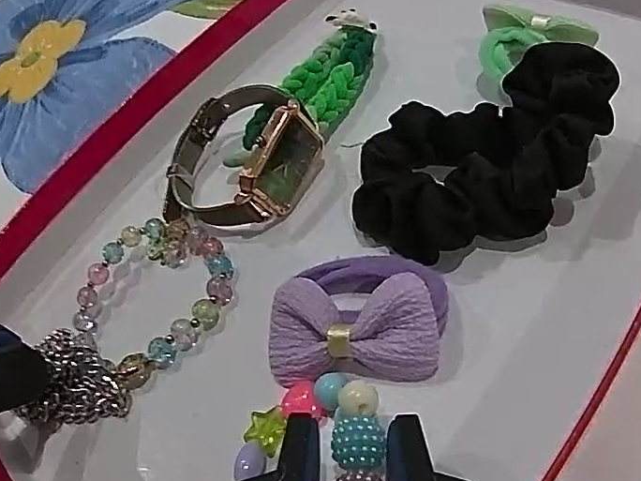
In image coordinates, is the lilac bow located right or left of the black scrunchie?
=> Left
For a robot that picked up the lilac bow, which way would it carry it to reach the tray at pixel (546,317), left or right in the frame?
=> Right
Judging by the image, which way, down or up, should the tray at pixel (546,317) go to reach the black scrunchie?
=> Up
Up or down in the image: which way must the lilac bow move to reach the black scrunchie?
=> Up
